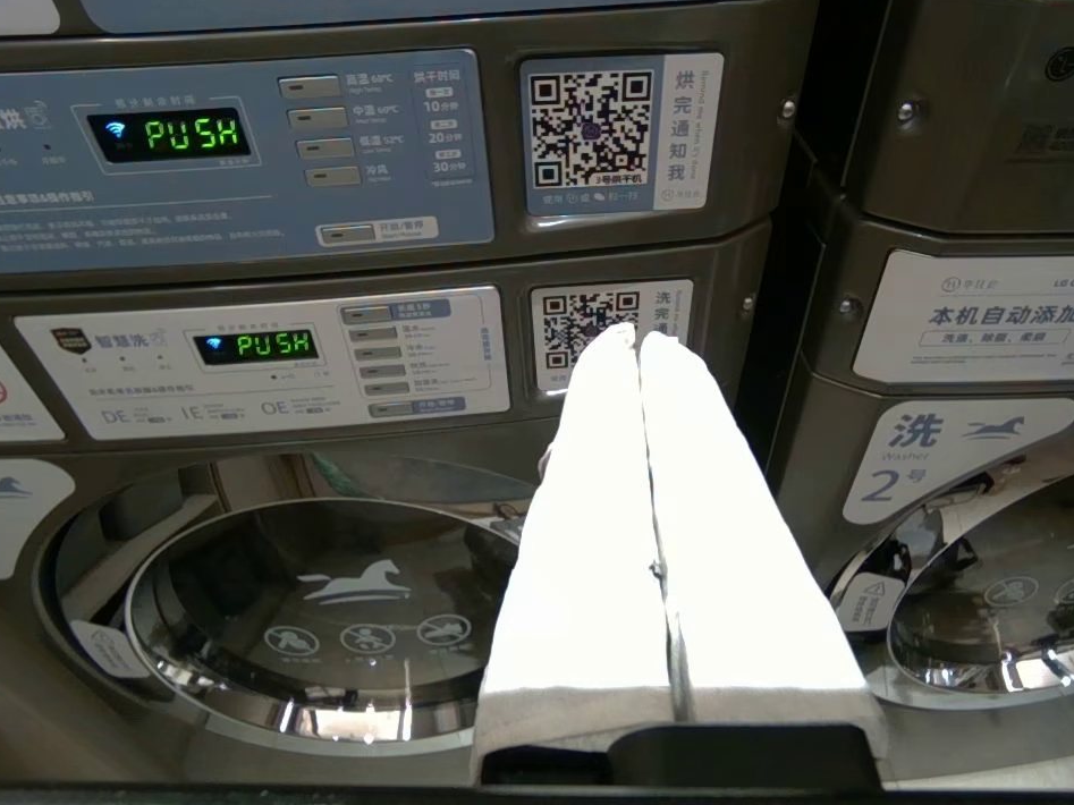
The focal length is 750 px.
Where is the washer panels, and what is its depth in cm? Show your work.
Position in the image: (263, 358)
Edges: (54, 380), (504, 351)
Span in pixels = sqrt((504 - 54)^2 + (380 - 351)^2) = 451 px
Real span: about 28.8 cm
Distance = focal length * real span / span in pixels = 750 * 28.8 / 451 = 47.9 cm
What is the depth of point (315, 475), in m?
0.566
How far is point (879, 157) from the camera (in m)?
0.441
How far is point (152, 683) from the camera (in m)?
0.765
